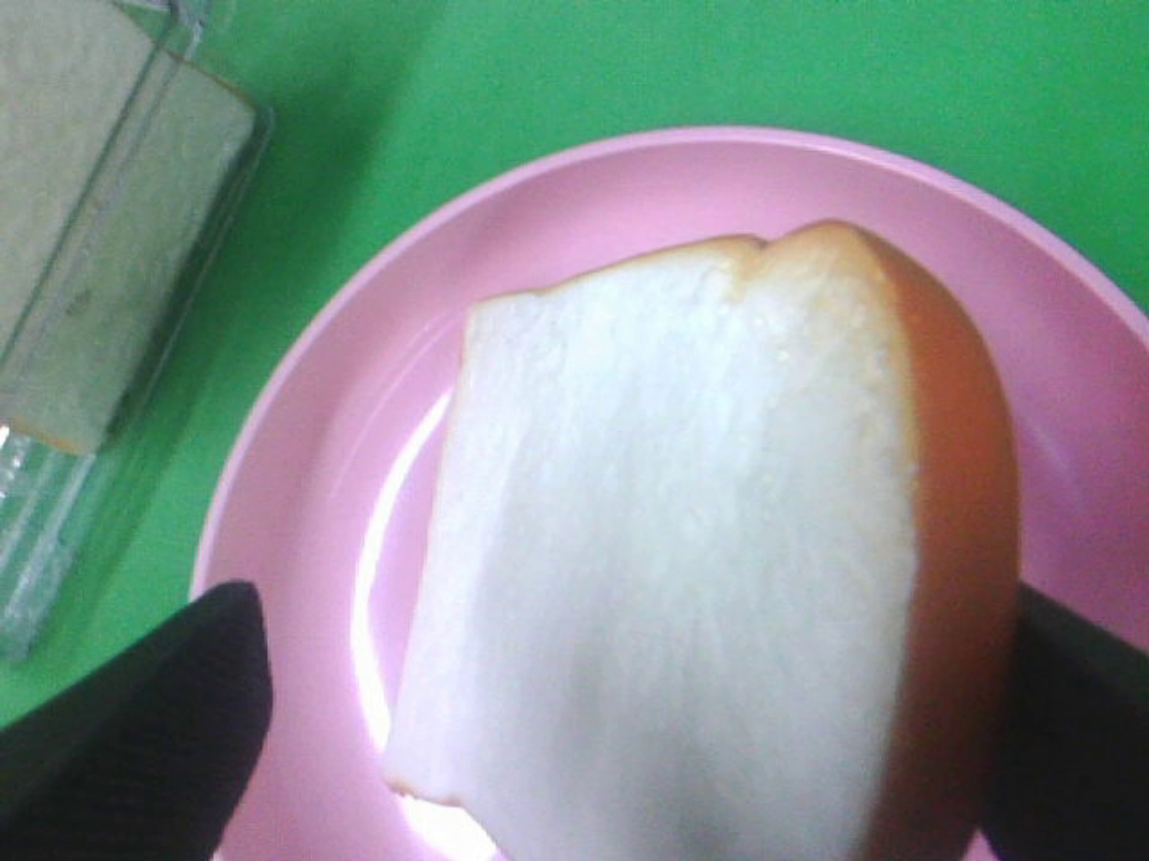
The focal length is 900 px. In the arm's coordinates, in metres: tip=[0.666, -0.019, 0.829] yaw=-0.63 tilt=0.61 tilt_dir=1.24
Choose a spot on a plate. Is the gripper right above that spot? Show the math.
Plate: pixel (320, 503)
Where the gripper would land: (643, 615)
Gap right in the image: about -0.075 m
Gap up in the image: about 0.026 m
Image right, in the arm's axes = (cos(yaw), sin(yaw)) = (cos(-0.63), sin(-0.63)) = (0.808, -0.589)
Image up, in the arm's axes = (-sin(yaw), cos(yaw)) = (0.589, 0.808)
Move = gap right * image right + gap up * image up = -0.075 * (0.808, -0.589) + 0.026 * (0.589, 0.808) = (-0.045, 0.065) m
Target = tip + move = (0.666, -0.019) + (-0.045, 0.065) = (0.621, 0.046) m
Distance to move = sqrt((-0.045)^2 + 0.065^2) = 0.079 m
Lined up (within 0.02 m)? 0.079 >= 0.02, so no
